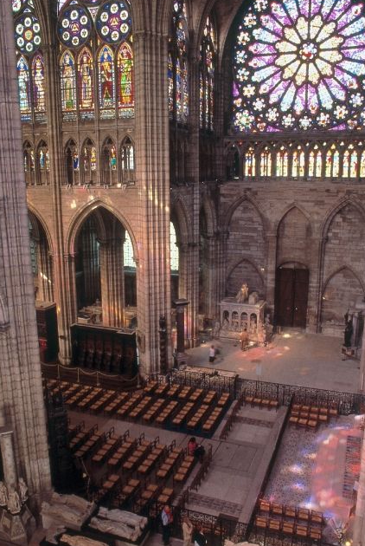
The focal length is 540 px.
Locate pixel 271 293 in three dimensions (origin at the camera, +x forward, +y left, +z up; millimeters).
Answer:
(31129, -5083, -1171)

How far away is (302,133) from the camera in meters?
29.4

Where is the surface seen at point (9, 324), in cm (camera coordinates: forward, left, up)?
(1347, 433, -128)

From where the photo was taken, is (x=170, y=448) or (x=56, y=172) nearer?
(x=170, y=448)

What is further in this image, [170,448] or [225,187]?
[225,187]

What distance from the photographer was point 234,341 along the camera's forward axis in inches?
1160

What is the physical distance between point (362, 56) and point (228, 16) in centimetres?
748

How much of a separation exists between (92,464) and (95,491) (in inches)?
72.1

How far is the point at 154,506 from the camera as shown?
603 inches

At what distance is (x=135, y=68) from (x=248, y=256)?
1329cm

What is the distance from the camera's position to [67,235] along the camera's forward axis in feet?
86.6

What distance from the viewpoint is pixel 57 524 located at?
13.8 m

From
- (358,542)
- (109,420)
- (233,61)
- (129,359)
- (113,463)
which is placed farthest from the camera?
(233,61)

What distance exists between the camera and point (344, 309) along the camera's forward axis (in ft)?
98.4

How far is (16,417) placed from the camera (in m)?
14.0

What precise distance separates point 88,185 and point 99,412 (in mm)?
10476

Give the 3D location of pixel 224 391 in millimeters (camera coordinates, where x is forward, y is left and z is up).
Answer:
(22689, -1761, -4962)

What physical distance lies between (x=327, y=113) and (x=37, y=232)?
17.5 metres

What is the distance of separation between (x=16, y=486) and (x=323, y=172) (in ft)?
73.4

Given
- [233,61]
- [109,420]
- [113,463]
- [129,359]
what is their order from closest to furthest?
[113,463]
[109,420]
[129,359]
[233,61]

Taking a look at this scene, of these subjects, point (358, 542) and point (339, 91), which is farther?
point (339, 91)

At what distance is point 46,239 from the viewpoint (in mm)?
32338

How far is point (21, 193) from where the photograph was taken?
525 inches
